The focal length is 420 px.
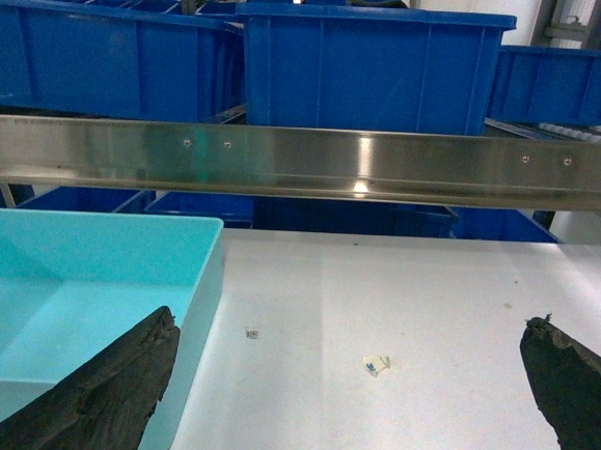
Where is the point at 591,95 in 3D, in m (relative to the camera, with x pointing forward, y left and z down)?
(0.987, -0.704, -0.314)

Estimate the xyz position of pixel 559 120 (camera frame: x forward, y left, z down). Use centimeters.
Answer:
(101.4, -64.4, -25.9)

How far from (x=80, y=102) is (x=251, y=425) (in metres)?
0.629

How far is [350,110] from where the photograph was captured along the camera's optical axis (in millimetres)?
566

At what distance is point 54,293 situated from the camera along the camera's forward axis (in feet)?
1.726

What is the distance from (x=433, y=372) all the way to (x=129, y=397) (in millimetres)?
405

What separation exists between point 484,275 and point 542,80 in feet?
2.149

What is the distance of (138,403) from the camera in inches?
3.36

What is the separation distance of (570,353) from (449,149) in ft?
1.677

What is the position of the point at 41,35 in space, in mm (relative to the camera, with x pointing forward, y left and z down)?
(686, 420, -308)

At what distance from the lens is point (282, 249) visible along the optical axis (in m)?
0.625

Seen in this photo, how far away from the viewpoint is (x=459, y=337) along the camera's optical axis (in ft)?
1.554

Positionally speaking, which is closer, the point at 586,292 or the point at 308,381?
the point at 308,381

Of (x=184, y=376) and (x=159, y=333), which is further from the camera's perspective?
(x=184, y=376)

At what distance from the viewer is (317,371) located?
428mm

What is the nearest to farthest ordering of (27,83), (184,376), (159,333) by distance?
(159,333)
(184,376)
(27,83)

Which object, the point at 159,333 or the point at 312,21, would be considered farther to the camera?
the point at 312,21

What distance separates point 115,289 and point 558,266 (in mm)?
622

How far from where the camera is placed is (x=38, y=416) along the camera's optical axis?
0.218 ft

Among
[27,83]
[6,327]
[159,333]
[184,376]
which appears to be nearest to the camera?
[159,333]

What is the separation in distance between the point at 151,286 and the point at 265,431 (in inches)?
10.19

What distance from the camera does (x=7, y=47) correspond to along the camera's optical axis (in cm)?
69.9

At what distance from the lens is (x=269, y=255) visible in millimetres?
610
